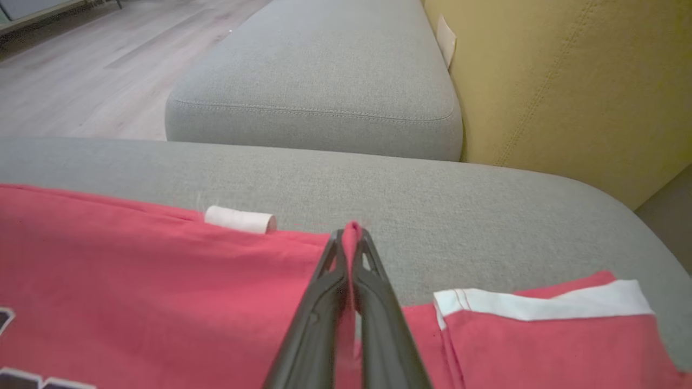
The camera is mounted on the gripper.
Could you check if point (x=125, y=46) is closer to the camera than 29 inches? no
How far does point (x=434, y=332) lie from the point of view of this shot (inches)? Close to 5.9 inches.
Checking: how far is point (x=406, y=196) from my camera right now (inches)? Estimated at 10.3 inches.
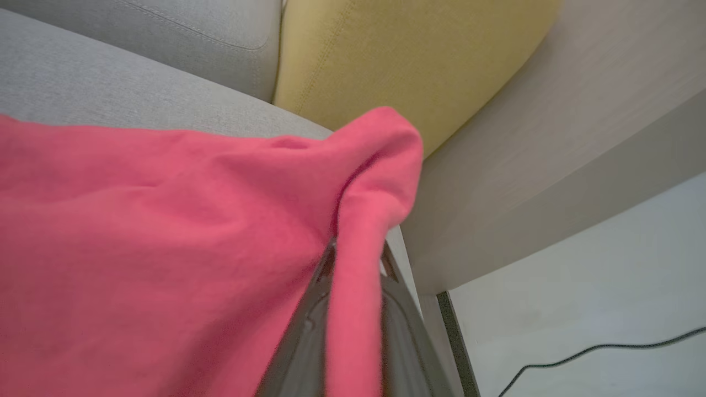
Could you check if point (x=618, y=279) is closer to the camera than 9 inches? no
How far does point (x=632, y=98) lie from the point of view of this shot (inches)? Close to 11.6 inches.
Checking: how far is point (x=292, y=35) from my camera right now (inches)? Estimated at 18.0 inches.
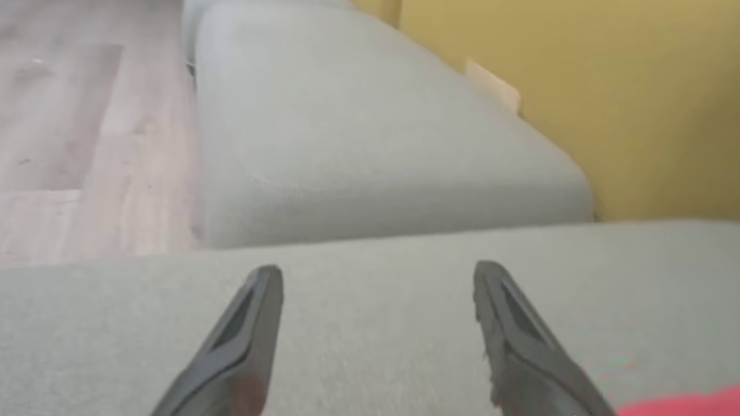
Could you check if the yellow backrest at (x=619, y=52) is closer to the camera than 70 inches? yes
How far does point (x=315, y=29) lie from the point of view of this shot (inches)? Close to 47.0 inches.
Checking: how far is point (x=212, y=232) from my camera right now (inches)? Estimated at 26.6 inches.
